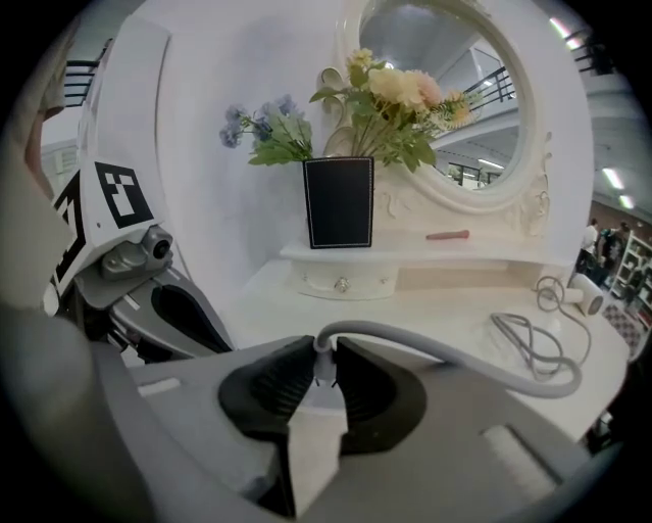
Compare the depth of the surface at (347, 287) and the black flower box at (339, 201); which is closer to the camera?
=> The black flower box at (339, 201)
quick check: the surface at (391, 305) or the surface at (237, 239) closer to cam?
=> The surface at (391, 305)
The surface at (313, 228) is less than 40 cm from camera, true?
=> Yes
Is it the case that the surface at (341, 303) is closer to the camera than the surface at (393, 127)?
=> No
